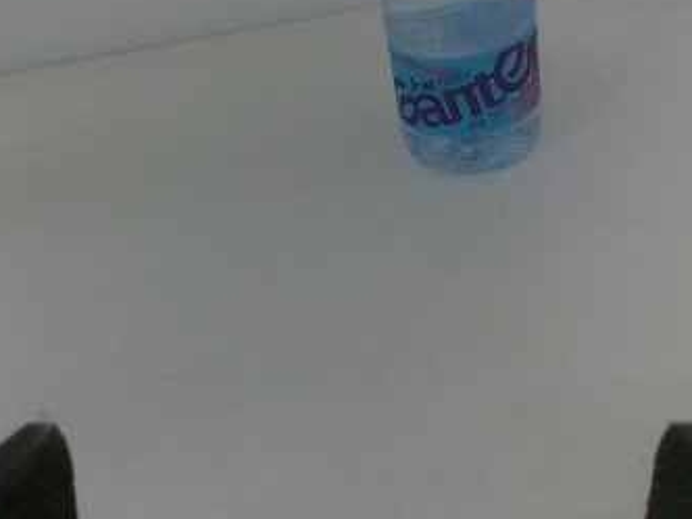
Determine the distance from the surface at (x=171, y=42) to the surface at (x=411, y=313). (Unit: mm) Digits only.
335
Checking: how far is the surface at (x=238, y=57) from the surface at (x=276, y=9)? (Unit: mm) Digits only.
54
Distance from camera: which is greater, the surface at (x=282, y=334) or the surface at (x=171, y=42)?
surface at (x=171, y=42)
